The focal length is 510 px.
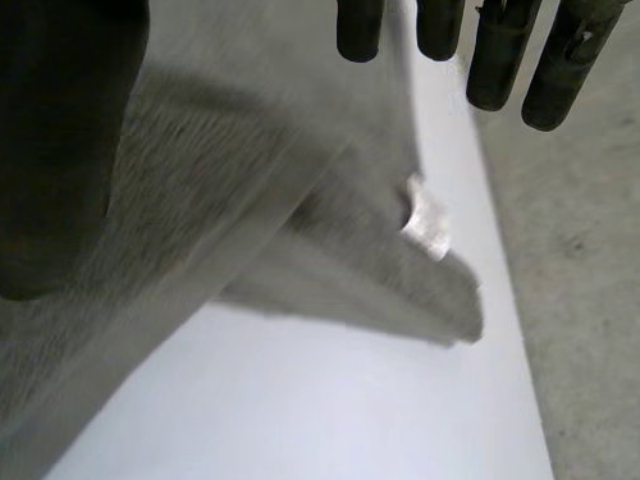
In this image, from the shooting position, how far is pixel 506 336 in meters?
0.506

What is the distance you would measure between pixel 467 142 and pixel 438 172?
10.8cm

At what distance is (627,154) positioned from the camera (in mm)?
489

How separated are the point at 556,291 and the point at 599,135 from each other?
168 millimetres

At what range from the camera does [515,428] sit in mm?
471

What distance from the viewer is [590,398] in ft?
1.649

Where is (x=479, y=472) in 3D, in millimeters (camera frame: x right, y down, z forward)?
(127, 185, 396)

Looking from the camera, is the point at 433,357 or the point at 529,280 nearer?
the point at 433,357

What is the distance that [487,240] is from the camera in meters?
0.527

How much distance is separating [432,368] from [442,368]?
16 mm

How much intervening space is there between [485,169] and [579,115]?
11.2 cm

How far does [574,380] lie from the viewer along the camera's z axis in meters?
0.512

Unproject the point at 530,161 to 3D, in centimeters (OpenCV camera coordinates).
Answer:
(23.3, -8.6, 54.6)

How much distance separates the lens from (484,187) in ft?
1.842

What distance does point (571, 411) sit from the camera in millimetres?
513

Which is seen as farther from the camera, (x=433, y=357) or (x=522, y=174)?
(x=522, y=174)

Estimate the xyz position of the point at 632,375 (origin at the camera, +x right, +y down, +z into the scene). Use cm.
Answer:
(30.7, 13.3, 48.0)

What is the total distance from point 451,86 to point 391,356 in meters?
0.340

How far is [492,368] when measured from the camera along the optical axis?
46.1cm

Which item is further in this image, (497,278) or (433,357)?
(497,278)

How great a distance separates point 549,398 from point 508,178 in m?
0.243
